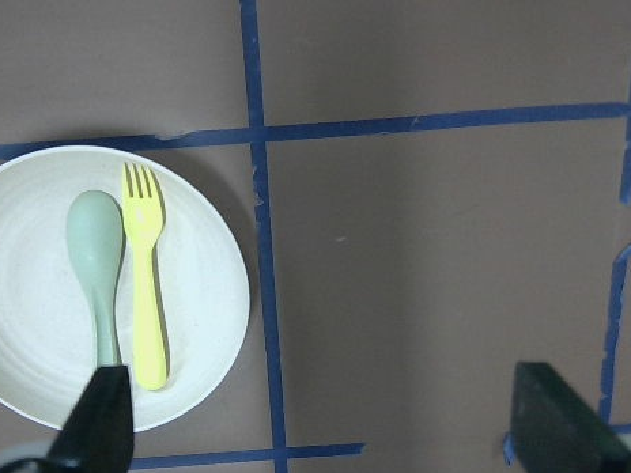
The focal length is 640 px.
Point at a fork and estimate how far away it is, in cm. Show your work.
Location: (142, 195)
Edges: (139, 166), (155, 389)
Apparent size = √((155 − 139)² + (389 − 166)²) = 224 px
Physical size ≈ 15.3 cm
Distance = focal length × physical size / apparent size = 640 × 15.3 / 224 = 43.7 cm
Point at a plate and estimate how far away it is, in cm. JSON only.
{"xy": [14, 316], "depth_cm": 43.4}
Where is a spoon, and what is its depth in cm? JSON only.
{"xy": [95, 235], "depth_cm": 40.3}
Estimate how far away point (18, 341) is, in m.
0.437
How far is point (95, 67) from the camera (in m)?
0.390
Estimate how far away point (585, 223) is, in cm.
42.5
